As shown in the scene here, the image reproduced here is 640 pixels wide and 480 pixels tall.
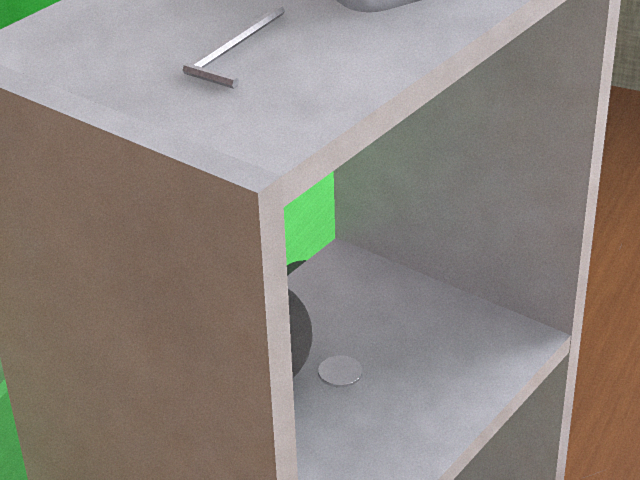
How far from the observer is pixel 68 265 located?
482 millimetres

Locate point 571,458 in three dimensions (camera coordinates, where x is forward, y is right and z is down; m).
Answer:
(0.921, 0.182, 0.158)

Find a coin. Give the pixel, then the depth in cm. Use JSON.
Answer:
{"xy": [340, 371], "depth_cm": 65.3}

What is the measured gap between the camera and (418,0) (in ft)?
1.65

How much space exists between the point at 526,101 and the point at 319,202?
1.243 ft

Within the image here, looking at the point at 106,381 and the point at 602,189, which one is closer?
the point at 106,381

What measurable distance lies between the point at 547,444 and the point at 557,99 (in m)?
0.22

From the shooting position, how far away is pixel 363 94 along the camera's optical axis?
1.451 feet

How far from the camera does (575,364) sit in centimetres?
69.5

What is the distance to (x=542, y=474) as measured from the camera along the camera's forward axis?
74.1 cm

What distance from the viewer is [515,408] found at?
64.4 centimetres

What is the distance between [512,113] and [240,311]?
249 mm

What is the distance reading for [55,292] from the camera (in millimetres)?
498

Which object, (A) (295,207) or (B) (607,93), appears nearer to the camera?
(B) (607,93)

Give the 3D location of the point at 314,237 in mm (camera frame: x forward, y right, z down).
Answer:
(989, -4, -2)

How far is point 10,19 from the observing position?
120.7 cm

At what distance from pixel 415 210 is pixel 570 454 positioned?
310 mm
